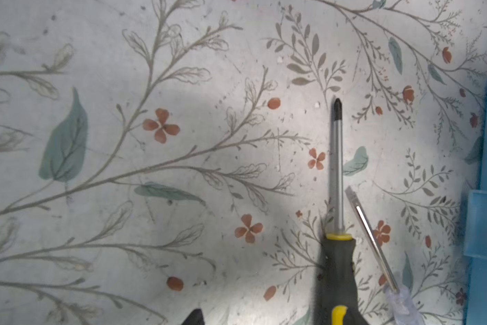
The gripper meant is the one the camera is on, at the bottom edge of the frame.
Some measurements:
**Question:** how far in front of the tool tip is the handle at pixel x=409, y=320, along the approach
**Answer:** Something like 4.2 cm.

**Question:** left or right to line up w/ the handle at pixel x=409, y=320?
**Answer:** Right.

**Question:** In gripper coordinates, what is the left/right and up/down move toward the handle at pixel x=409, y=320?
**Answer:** Move 9.5 cm to the right and 5.9 cm down.

